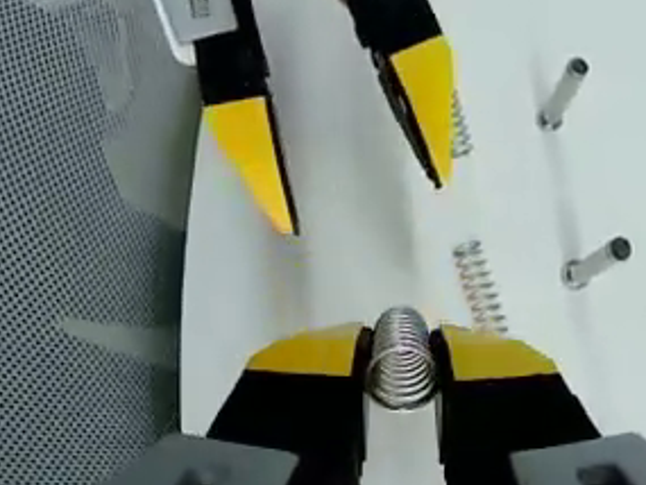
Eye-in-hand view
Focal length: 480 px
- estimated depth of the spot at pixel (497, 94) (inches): 11.2
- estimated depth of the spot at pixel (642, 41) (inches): 11.3
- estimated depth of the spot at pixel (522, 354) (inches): 3.8
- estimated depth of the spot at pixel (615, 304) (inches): 9.1
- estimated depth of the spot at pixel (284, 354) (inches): 4.2
